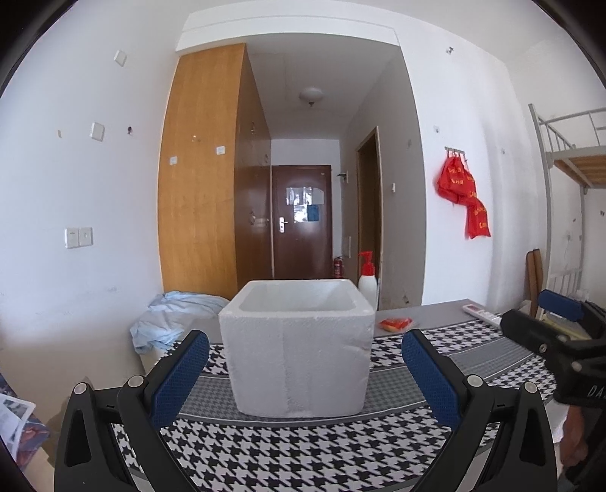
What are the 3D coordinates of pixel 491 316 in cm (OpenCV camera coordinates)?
(52.5, 14.8, 48.7)

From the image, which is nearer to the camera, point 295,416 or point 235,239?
point 295,416

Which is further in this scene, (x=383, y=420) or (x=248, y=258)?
(x=248, y=258)

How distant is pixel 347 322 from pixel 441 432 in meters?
0.213

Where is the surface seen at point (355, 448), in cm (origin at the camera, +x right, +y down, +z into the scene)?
(6.2, 22.6, 21.4)

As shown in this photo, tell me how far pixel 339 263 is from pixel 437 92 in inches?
119.97

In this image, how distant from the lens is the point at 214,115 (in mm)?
1306

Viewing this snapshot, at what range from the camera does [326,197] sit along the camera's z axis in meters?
3.931

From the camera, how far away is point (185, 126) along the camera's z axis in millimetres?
1302

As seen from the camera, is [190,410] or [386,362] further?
[386,362]

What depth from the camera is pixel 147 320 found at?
1.097 meters

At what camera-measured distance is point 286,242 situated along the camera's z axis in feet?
13.171

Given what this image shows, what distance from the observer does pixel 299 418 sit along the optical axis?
276mm

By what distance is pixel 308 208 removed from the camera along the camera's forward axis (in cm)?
394.8

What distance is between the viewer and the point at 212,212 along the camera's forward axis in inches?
56.04

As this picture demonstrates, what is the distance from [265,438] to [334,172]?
4108 mm

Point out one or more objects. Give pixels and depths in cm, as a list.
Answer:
- foam box [299,344]: 25.0 cm

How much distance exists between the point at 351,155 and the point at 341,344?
132.87 inches
